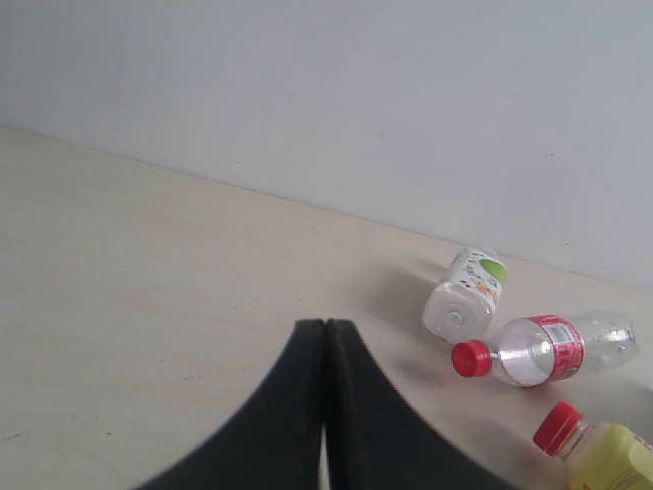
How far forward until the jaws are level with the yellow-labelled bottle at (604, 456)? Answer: 7 in
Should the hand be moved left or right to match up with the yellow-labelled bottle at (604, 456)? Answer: right
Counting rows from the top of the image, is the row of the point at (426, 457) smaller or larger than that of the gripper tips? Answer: larger
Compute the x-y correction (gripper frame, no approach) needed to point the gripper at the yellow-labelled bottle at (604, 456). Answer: right 8 in and down 8 in
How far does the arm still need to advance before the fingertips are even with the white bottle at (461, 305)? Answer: 13 in
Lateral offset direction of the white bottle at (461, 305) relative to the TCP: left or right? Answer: right
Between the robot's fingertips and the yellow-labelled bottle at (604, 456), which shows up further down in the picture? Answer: the yellow-labelled bottle at (604, 456)
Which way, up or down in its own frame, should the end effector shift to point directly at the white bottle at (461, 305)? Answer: down
